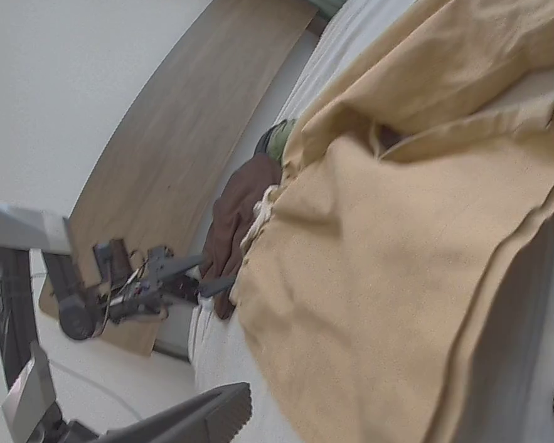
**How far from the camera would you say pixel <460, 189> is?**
Around 125 mm

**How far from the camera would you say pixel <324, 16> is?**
Around 1341 mm

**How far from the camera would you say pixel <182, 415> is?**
Around 78 mm

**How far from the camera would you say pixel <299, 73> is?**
Around 1291 mm

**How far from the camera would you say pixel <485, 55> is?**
Around 136 mm

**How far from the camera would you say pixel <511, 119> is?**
Around 119 mm

